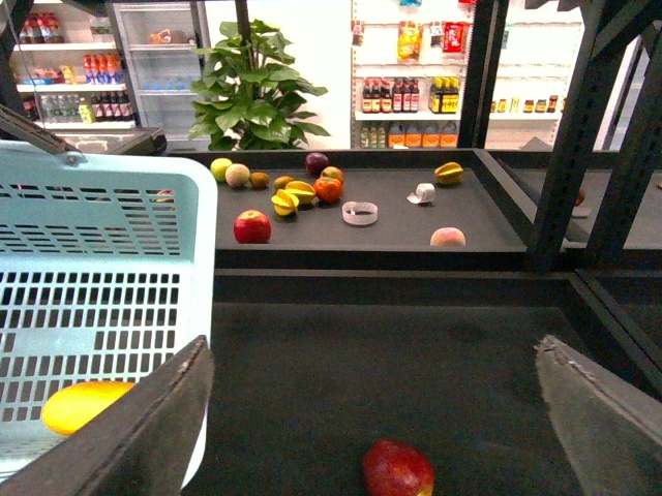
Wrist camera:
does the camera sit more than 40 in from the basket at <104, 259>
nope
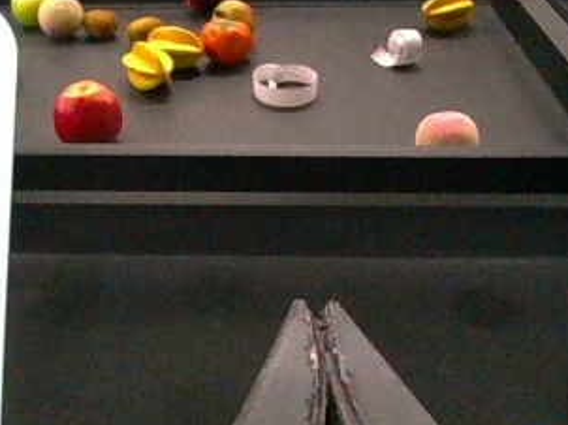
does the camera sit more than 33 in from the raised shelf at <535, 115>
yep
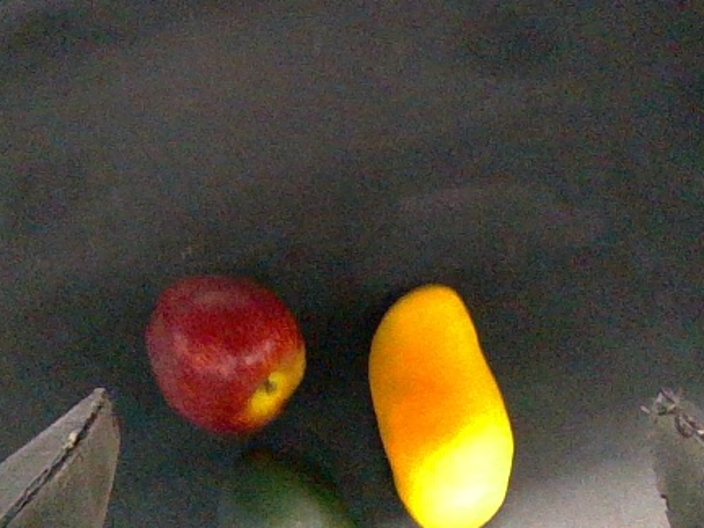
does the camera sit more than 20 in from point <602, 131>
nope
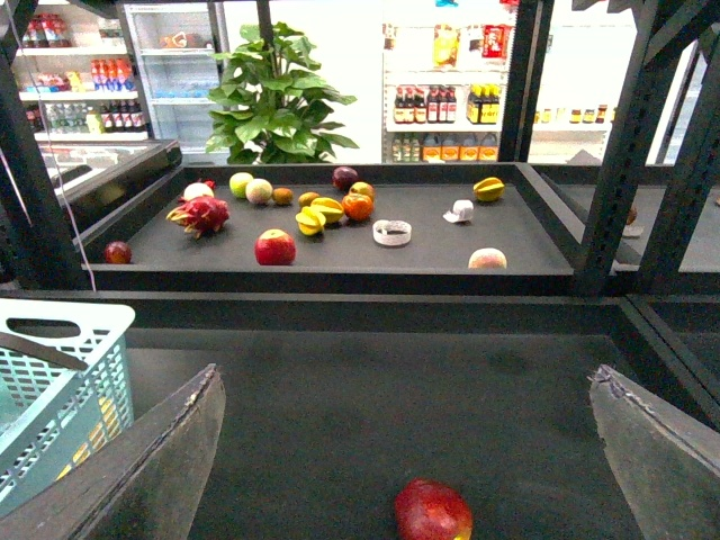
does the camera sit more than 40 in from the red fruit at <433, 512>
nope
